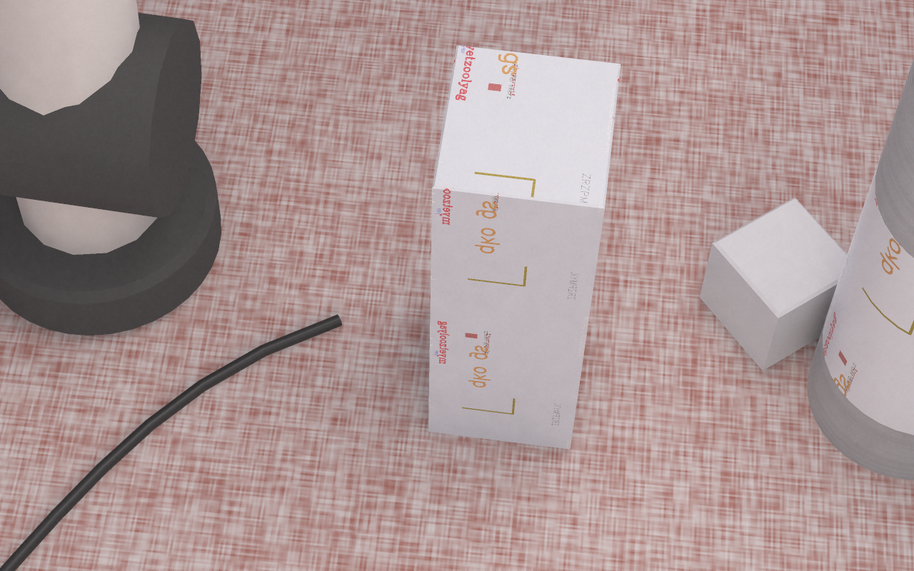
depth of the cube seen at (773,282) (metres)	0.859
point (412,12) or point (884,542) farther away	point (412,12)
estimated 3D distance, the cube seen at (773,282) to the box seen at (516,242) (metres)	0.173
range to the box seen at (516,242) (metres)	0.734
Euclidean point (412,12)–point (729,434) (metres)	0.291
